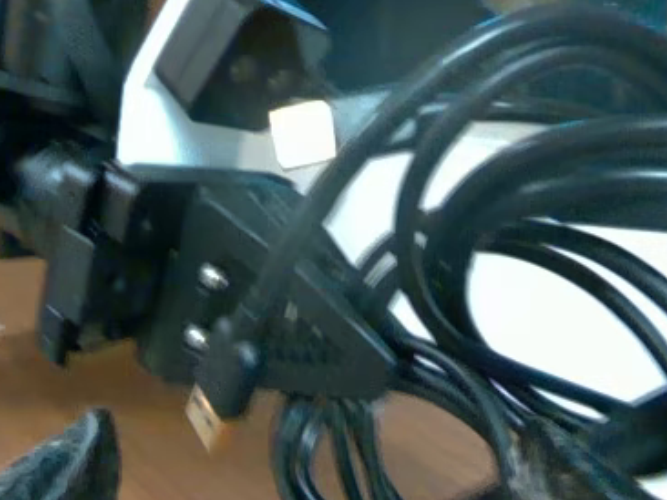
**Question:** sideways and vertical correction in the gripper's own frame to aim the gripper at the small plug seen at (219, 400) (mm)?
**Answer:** It's 29mm to the left and 42mm down.

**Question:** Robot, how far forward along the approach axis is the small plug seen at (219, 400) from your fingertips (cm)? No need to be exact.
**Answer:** The small plug seen at (219, 400) is 6cm ahead.

